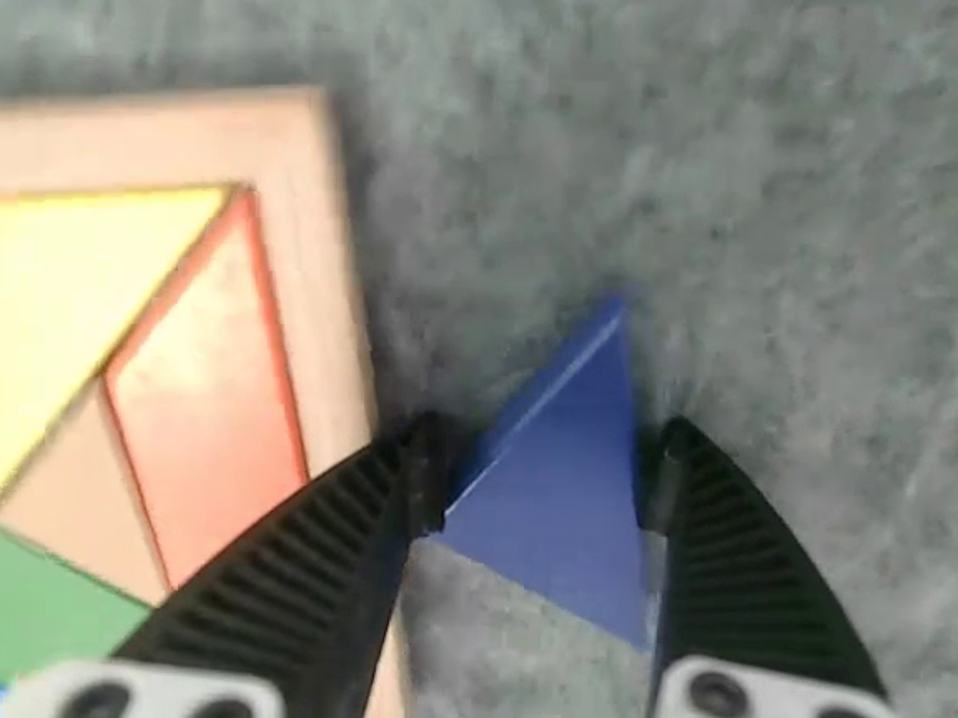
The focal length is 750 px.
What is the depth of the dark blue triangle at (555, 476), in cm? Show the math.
Physical size: about 2.7 cm
Endpoints: (458, 482), (633, 473)
Size in pixels = sqrt((633 - 458)^2 + (482 - 473)^2) = 175 px
Distance from the camera = focal length * physical size / size in pixels = 750 * 2.7 / 175 = 11.6 cm
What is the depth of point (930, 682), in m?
0.140
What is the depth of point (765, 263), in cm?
10.4
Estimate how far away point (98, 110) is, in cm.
9.3
